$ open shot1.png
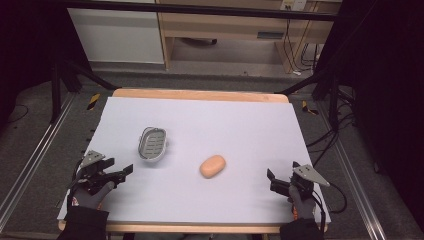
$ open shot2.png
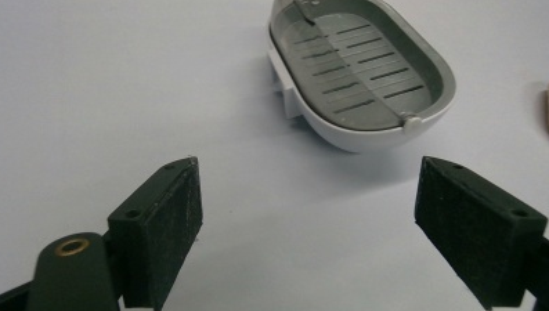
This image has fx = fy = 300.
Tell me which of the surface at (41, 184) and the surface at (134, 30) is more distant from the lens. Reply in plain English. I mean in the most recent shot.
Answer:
Between the surface at (41, 184) and the surface at (134, 30), the more distant from the lens is the surface at (134, 30).
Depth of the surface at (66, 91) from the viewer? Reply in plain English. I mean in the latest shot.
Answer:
The surface at (66, 91) has a depth from the camera of 0.184 m.
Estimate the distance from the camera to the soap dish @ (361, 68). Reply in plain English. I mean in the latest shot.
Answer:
The z-distance from the camera to the soap dish @ (361, 68) is 0.188 m.
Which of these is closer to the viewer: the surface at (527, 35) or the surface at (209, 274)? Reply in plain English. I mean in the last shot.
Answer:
In the comparison between the surface at (527, 35) and the surface at (209, 274), the closer to the camera is the surface at (209, 274).
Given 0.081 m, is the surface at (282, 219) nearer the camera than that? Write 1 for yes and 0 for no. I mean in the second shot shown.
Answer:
0
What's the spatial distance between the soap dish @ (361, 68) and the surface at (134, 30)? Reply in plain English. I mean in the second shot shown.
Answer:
A string stretched from the soap dish @ (361, 68) to the surface at (134, 30) would measure 0.172 m.
